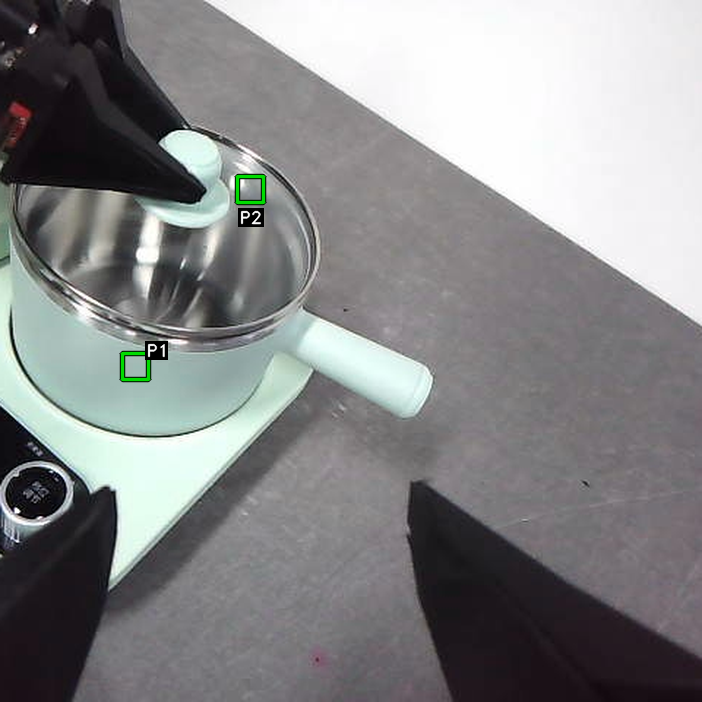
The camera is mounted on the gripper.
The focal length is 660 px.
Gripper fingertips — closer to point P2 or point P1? Point P1.
